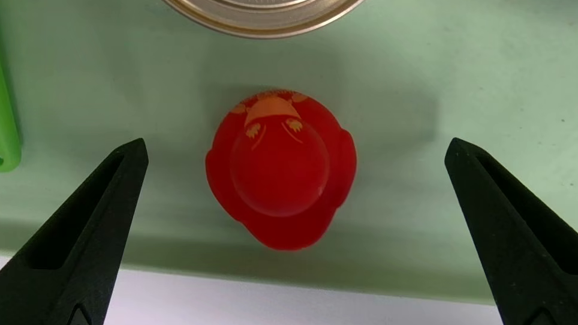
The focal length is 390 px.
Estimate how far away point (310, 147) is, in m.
0.094
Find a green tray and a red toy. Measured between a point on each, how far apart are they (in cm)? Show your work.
Green tray: pixel (486, 55), depth ≈ 12.0 cm
Red toy: pixel (280, 160), depth ≈ 9.4 cm
Offset in the image plane ≈ 7.3 cm
Depth offset = 12.0 − 9.4 = 2.6 cm
Straight-line distance = √(offset in the image plane² + depth offset²) = √(7.3² + 2.6²) = 7.7 cm
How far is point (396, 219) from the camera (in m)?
0.145
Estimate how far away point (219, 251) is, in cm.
14.9
